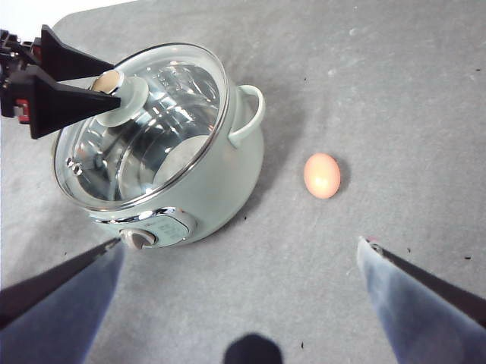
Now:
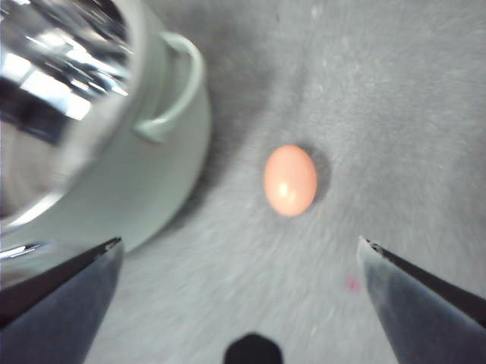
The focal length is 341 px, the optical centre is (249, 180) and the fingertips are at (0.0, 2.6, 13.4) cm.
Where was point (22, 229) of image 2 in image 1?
[150, 200]
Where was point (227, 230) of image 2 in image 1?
[279, 216]
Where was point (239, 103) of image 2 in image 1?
[282, 134]
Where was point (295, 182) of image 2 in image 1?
[326, 176]
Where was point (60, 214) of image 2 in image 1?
[176, 193]
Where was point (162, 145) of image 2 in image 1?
[240, 151]
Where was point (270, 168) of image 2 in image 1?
[308, 168]
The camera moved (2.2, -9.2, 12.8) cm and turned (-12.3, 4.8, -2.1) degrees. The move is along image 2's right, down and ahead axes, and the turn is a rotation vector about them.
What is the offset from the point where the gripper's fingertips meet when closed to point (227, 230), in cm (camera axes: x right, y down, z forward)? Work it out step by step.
Match in image 1: (279, 216)
Lens distortion: small
Corrected for the turn = (279, 216) rotated by (12.3, -4.8, 2.1) degrees = (250, 143)
Shift in y = 143 - 230 = -87 px
Pixels from centre = 143 - 180 = -37 px
Depth = (focal length * move down - pixels from centre * move ahead) / shift = (341 * (-9.2) - (-37) * 12.8) / (-87) = (-3137.2 - (-473.6)) / (-87) = -2663.6 / (-87) = 30.6 cm
Right of the camera = (x - centre x) * depth / focal length = (227 - 249) * 30.6 / 341 = -2.0 cm
Down from the camera = (y - centre y) * depth / focal length = (230 - 180) * 30.6 / 341 = 4.5 cm
From the fingertips = (right, down, depth) - fingertips = (-2.0, 4.5, 30.6) - (0.0, 2.6, 13.4) = (-2.0, 1.9, 17.2) cm
Would closing now pinch that exact spot? no
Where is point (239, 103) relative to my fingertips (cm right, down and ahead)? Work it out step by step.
Match in image 1: (282, 134)
Lens distortion: small
Corrected for the turn = (282, 134) rotated by (12.3, -4.8, 2.1) degrees = (257, 57)
Shift in y = 57 - 103 = -46 px
Pixels from centre = 57 - 180 = -123 px
Depth = (focal length * move down - pixels from centre * move ahead) / shift = (341 * (-9.2) - (-123) * 12.8) / (-46) = (-3137.2 - (-1574.4)) / (-46) = -1562.8 / (-46) = 34.0 cm
Right of the camera = (x - centre x) * depth / focal length = (239 - 249) * 34.0 / 341 = -1.0 cm
Down from the camera = (y - centre y) * depth / focal length = (103 - 180) * 34.0 / 341 = -7.7 cm
From the fingertips = (right, down, depth) - fingertips = (-1.0, -7.7, 34.0) - (0.0, 2.6, 13.4) = (-1.0, -10.3, 20.6) cm
Would closing now pinch that exact spot? no
